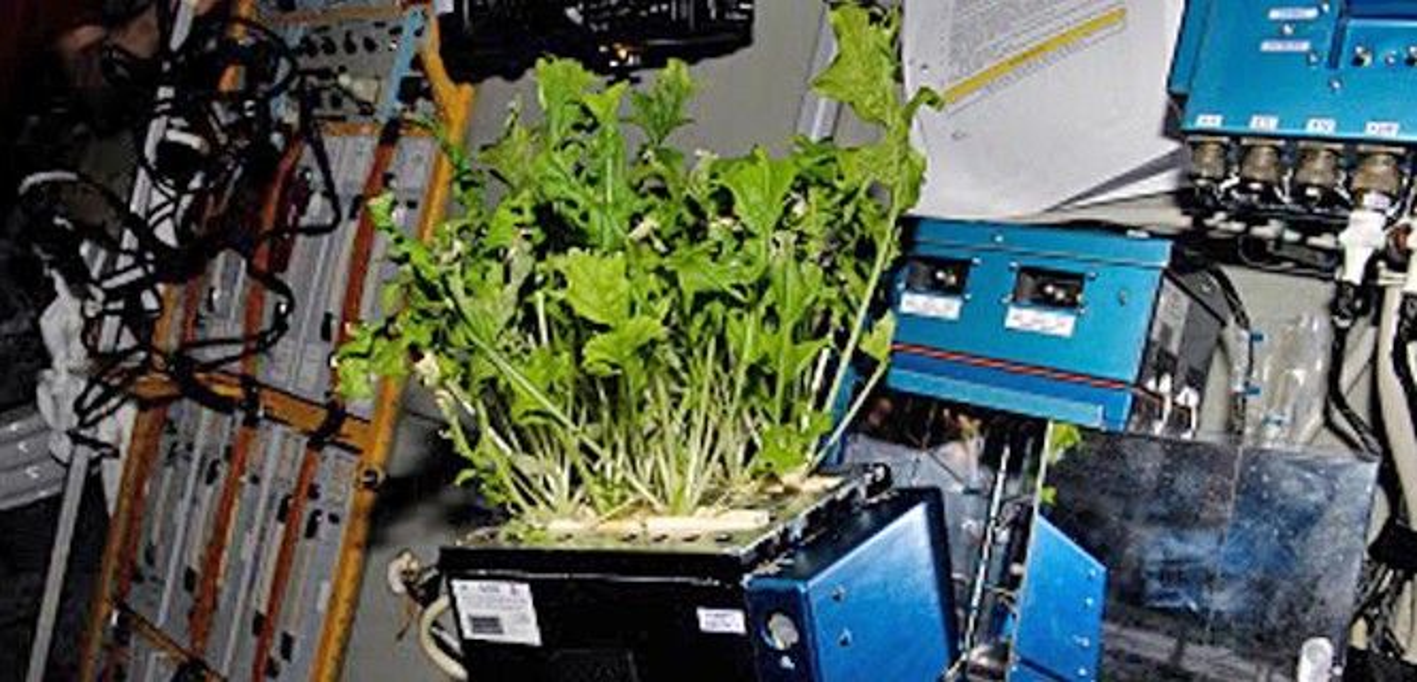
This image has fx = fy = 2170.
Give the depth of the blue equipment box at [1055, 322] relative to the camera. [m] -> 1.26 m
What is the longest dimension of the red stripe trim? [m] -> 0.15 m
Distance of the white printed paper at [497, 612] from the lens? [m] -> 1.21 m
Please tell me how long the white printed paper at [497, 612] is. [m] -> 0.05 m
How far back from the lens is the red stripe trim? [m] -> 1.27 m
